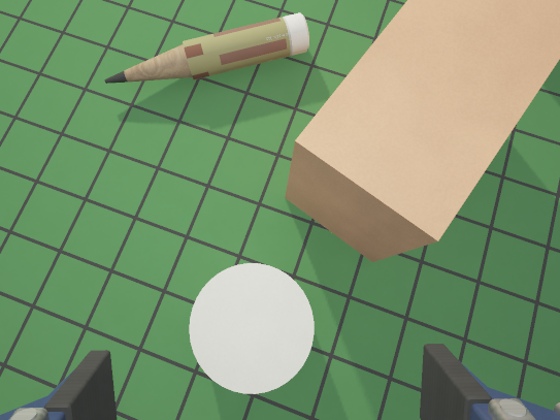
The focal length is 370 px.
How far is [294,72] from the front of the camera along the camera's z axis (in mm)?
192

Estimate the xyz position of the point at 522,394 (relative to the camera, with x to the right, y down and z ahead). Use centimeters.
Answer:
(10.1, 7.7, 16.1)

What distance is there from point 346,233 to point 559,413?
91mm

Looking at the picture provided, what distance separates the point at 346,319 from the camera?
0.543ft

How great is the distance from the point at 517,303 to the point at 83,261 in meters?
0.195

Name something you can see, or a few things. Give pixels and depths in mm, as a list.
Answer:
- block (431,103): 116 mm
- cylinder (251,328): 142 mm
- marker (224,52): 175 mm

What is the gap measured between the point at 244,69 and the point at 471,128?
11.8 cm

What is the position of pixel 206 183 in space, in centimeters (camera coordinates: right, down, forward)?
(-3.5, -1.3, 17.7)

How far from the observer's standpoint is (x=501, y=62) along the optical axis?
120 millimetres

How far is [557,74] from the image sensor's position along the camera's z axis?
196 millimetres

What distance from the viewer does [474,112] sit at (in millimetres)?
116

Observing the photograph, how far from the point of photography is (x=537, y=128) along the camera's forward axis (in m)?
0.189

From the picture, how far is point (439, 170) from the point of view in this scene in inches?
4.38

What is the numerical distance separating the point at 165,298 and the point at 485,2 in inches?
6.46

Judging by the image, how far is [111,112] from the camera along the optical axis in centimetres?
18.4
